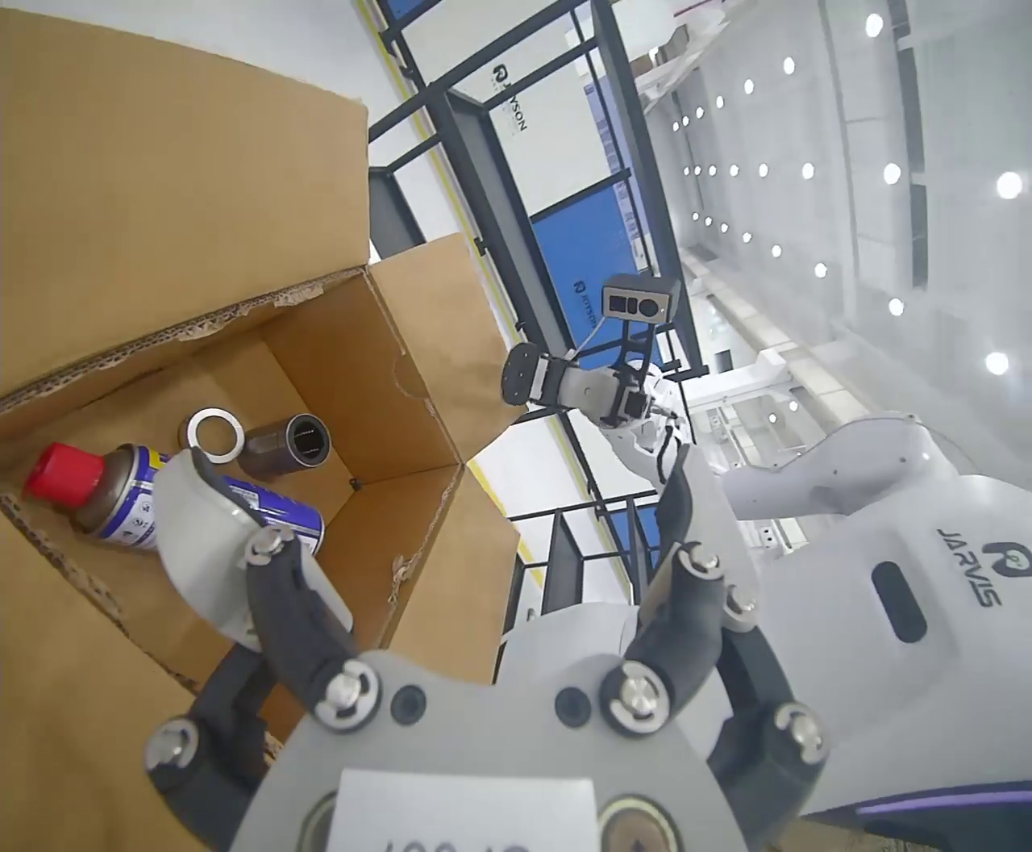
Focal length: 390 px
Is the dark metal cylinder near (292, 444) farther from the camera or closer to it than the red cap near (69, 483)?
farther
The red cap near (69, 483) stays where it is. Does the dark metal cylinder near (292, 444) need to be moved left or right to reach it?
left
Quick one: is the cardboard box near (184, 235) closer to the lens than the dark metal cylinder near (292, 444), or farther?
closer
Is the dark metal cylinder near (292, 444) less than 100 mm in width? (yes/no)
yes
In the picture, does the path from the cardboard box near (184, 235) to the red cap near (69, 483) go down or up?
down
